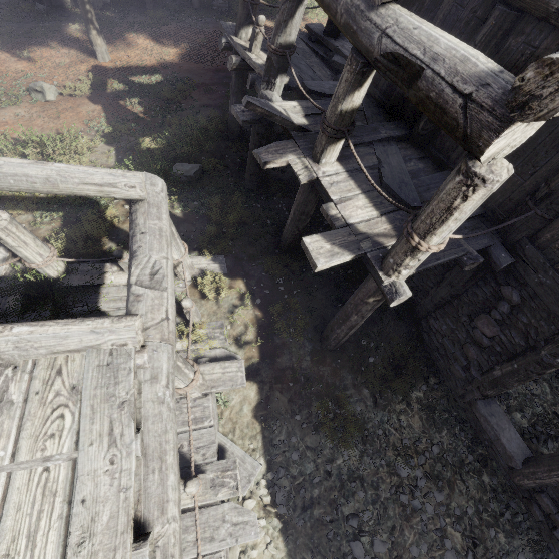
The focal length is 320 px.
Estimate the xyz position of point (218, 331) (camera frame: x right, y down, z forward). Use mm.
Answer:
(-1188, 1008, 6345)

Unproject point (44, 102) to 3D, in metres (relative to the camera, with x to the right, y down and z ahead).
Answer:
(-7.64, -5.77, 10.39)

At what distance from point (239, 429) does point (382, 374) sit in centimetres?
313

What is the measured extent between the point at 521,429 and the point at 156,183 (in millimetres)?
8983

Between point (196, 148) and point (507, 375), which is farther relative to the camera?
point (196, 148)

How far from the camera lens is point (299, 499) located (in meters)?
5.85

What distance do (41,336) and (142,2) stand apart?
787 inches

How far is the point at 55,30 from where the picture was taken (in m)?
13.4

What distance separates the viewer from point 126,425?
9.22ft

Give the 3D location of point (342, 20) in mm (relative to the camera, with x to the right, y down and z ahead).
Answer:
(782, -3229, 3902)

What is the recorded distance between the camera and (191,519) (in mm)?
4549

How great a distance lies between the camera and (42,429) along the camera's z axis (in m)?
2.68

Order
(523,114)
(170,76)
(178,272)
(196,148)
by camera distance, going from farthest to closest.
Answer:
(170,76) → (196,148) → (178,272) → (523,114)

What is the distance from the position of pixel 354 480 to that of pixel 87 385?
5264 millimetres

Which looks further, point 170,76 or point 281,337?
point 170,76

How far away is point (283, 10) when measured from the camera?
17.0ft

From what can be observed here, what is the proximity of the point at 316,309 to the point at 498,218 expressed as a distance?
3.58 metres

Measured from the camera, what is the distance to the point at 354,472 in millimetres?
6161

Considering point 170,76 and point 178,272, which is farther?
point 170,76

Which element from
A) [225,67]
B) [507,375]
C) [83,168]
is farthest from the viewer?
[225,67]

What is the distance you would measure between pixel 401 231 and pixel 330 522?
17.0 ft

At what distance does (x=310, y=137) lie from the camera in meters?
5.64

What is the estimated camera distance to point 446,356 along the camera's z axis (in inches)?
257
